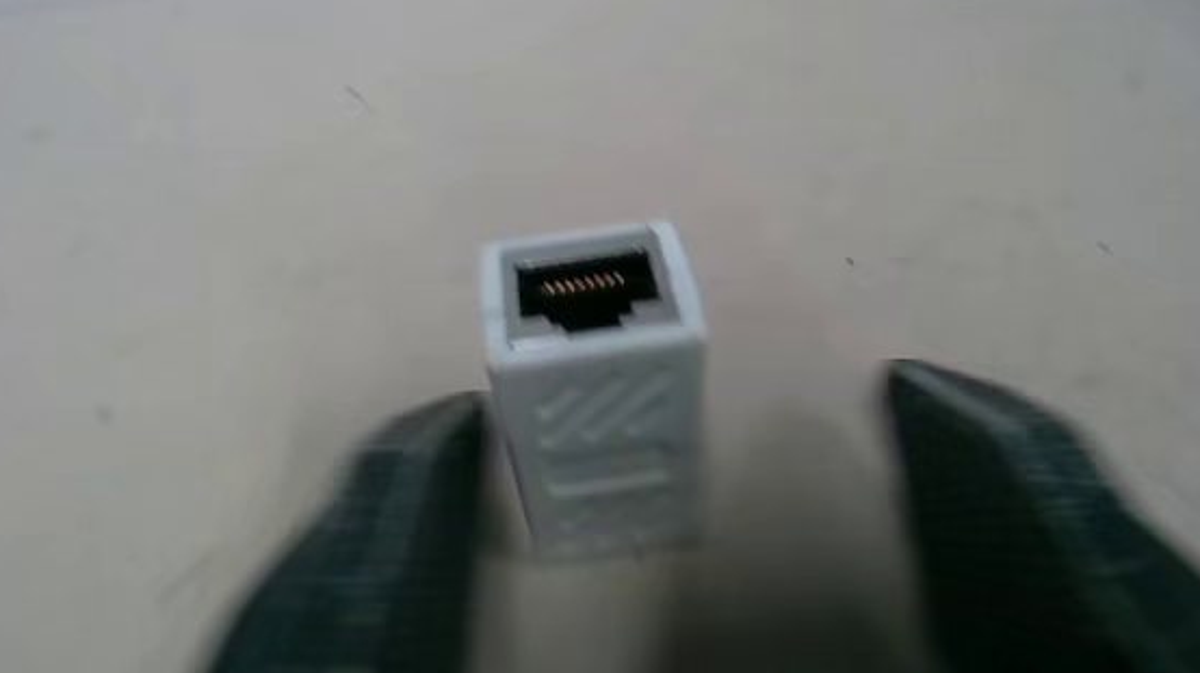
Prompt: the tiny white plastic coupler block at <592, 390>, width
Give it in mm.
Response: 22 millimeters

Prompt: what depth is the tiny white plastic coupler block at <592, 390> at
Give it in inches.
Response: 3.4 inches

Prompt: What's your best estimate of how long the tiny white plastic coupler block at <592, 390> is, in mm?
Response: 37 millimeters

